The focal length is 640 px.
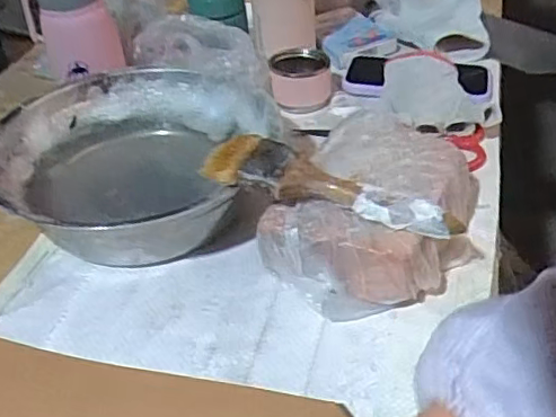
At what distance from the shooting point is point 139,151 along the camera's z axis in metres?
0.59

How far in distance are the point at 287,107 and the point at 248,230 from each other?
7.71 inches

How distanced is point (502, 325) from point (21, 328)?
0.32m

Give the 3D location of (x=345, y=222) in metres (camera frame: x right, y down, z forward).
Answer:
(0.046, 0.010, 0.439)

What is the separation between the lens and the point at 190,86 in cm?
61.2

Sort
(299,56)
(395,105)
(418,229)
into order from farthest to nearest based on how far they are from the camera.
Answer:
(299,56) > (395,105) > (418,229)

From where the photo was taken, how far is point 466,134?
1.960 feet

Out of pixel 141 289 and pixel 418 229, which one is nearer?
pixel 418 229

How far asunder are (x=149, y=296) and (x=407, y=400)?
20.1cm

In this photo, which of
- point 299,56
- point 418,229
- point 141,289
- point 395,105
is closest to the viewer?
point 418,229

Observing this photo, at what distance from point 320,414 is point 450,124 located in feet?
1.07

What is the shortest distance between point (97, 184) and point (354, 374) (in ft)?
0.91

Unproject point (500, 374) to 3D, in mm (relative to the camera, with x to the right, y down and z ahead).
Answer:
(98, 73, 282)

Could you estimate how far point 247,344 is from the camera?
1.416 ft

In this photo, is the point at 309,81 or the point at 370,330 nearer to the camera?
the point at 370,330

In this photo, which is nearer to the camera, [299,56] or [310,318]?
[310,318]

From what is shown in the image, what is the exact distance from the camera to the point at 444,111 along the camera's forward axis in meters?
0.60

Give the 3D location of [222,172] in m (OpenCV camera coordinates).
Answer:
(-0.038, -0.025, 0.445)

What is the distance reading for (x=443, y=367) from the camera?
0.31 m

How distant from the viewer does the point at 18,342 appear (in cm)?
44.1

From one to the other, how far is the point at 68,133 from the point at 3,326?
201 millimetres

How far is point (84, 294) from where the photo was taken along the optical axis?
0.48m

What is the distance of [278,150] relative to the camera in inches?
17.95
